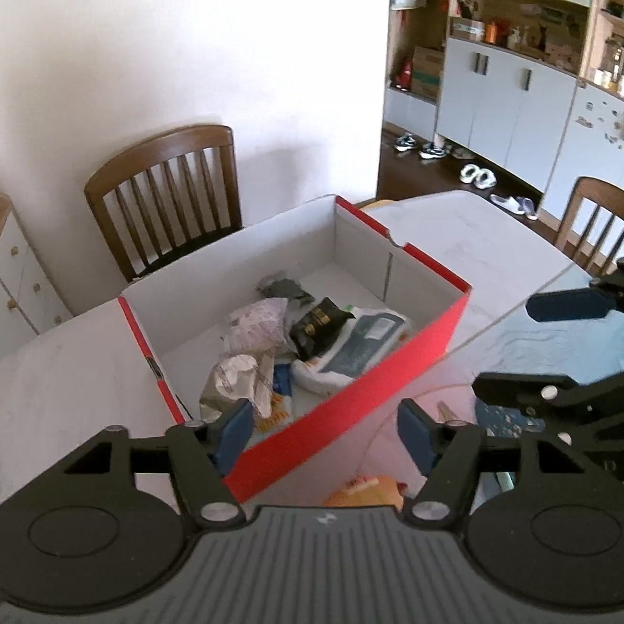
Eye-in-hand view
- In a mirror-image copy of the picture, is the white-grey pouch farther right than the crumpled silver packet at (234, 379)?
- no
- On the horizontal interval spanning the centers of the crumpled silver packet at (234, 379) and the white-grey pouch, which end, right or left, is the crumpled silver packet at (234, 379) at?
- left
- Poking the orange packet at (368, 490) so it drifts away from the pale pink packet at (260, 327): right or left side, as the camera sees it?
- left
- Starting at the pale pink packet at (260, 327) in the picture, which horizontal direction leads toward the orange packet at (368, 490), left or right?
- right
